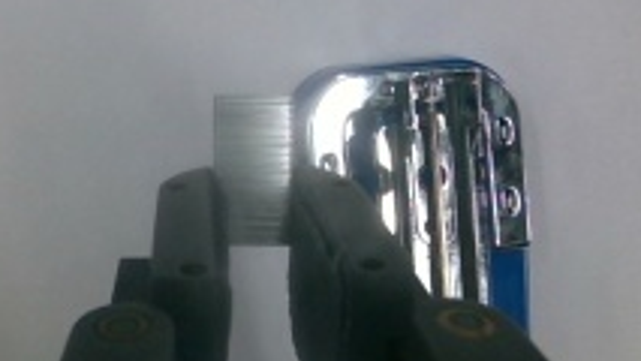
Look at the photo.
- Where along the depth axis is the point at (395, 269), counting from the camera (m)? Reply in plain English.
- It's roughly 0.081 m from the lens.
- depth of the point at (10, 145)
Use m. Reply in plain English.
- 0.168 m or so.
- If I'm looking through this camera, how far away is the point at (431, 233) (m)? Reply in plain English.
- Roughly 0.166 m.
